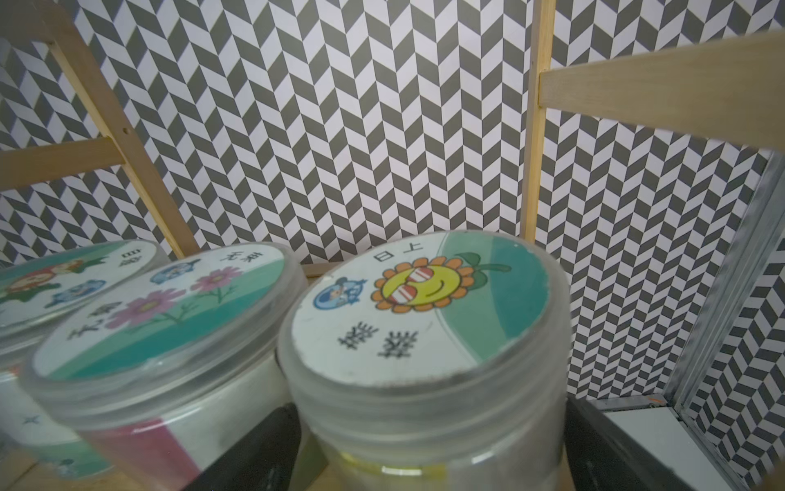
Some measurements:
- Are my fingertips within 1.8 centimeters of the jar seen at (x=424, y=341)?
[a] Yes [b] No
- b
